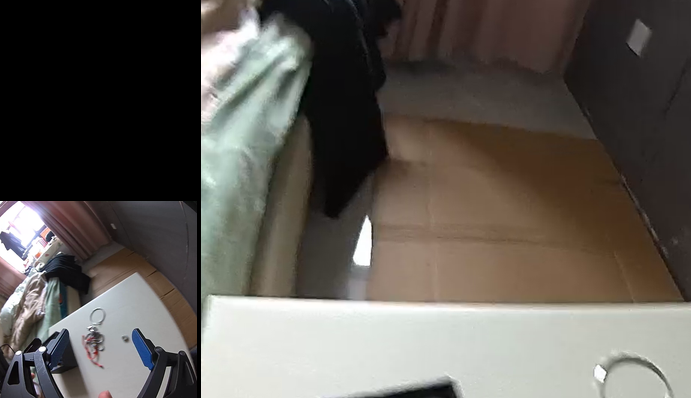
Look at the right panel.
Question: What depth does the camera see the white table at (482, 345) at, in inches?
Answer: 10.5 inches

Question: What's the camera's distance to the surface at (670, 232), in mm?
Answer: 1002 millimetres

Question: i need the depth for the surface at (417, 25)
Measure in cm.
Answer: 148.0 centimetres

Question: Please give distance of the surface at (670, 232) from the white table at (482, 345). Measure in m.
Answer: 0.894 metres

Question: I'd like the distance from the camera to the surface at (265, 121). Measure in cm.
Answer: 48.1 centimetres

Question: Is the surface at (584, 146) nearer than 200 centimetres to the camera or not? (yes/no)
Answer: yes

